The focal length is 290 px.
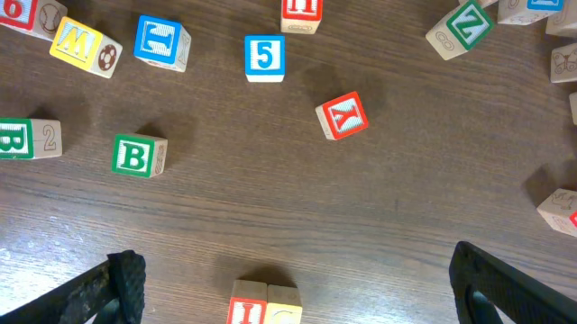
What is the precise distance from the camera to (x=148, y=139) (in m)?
0.222

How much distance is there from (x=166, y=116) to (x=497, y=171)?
30.7cm

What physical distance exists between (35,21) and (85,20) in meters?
0.036

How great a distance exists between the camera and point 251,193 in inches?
10.30

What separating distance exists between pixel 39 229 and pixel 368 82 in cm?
31.6

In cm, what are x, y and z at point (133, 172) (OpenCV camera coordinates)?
(-11.9, 0.8, 22.4)

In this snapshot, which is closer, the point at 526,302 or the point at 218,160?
the point at 526,302

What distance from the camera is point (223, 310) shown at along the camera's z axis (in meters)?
0.271

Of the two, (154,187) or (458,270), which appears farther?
(154,187)

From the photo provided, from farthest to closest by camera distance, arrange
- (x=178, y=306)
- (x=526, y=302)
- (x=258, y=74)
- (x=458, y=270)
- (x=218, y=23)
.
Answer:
(x=178, y=306) > (x=218, y=23) > (x=258, y=74) > (x=458, y=270) > (x=526, y=302)

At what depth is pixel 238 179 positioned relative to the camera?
0.260 m

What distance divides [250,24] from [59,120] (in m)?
0.180

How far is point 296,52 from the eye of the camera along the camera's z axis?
0.252 m

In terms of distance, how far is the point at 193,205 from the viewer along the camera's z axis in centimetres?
25.9

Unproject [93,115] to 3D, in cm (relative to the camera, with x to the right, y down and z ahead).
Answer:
(-16.6, -4.0, 24.6)

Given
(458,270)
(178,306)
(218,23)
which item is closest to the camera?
(458,270)

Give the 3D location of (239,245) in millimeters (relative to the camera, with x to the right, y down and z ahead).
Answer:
(-45, 75, 266)

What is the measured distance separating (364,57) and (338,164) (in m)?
0.097

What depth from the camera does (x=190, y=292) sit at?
0.267m

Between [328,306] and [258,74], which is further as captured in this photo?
[328,306]

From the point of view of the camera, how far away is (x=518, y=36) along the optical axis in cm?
26.3

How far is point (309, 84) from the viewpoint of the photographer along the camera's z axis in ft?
0.837

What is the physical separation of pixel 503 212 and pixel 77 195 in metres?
0.392
